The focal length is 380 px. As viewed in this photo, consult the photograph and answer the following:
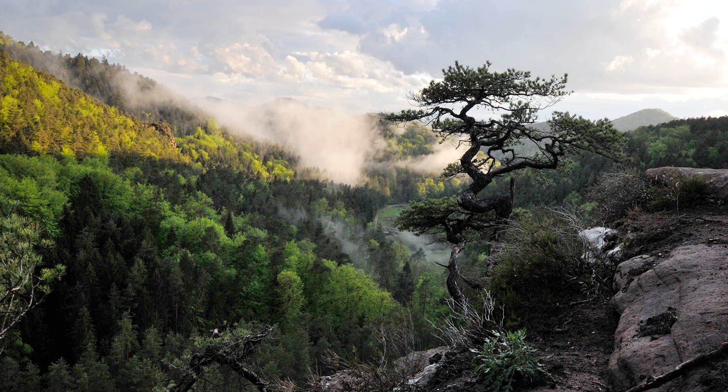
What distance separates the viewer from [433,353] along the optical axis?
649 cm

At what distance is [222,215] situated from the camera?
62.5 meters

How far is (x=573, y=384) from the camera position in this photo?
13.7 ft

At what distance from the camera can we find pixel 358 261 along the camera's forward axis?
64.5m

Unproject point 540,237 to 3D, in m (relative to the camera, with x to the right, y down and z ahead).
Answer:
(3.17, 0.74, 6.70)

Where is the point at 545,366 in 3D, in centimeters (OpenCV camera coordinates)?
(219, 206, 452)

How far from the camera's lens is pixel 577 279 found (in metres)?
6.26

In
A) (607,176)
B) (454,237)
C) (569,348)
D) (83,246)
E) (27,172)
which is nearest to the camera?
(569,348)

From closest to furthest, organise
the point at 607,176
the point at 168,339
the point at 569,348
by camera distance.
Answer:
the point at 569,348, the point at 607,176, the point at 168,339

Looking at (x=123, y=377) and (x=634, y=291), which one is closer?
(x=634, y=291)

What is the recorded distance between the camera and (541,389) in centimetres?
420

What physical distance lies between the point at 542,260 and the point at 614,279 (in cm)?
105

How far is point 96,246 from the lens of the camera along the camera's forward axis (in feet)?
135

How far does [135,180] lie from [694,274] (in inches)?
2715

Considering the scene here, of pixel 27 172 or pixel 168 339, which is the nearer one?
pixel 168 339

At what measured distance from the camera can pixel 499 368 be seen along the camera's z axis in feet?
14.6

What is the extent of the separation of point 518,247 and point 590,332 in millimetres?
1933

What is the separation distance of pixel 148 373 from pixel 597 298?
26.6 m

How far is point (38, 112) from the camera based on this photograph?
67124mm

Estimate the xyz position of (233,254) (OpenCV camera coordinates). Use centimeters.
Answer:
(-1651, 736, 4795)

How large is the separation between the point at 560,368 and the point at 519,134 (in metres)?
6.92

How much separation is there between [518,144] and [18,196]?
4781 cm

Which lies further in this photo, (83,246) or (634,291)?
(83,246)
